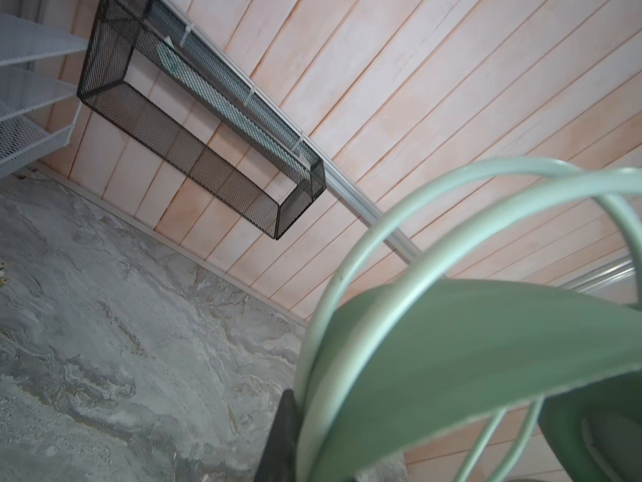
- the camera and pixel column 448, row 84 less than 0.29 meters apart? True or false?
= False.
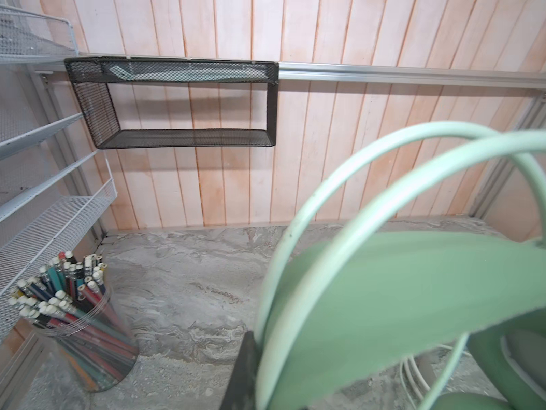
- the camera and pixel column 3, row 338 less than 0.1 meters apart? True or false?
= False.
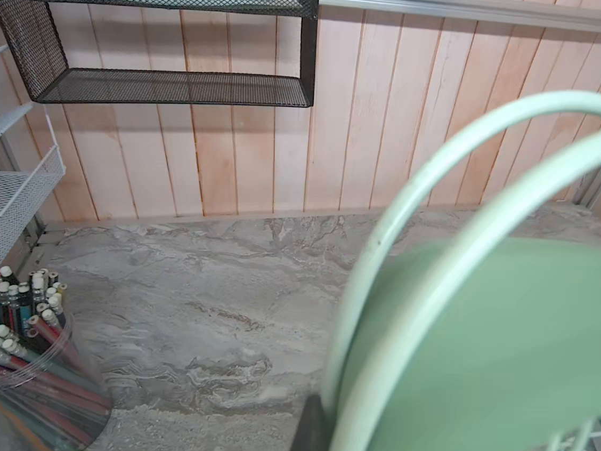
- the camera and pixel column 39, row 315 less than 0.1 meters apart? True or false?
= False.
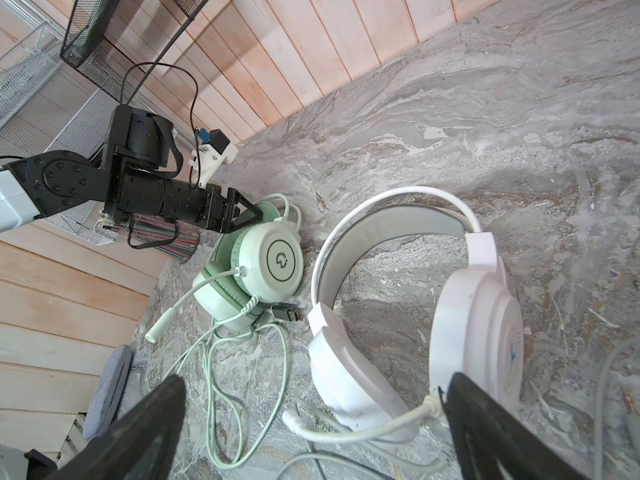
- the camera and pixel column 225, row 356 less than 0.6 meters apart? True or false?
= True.
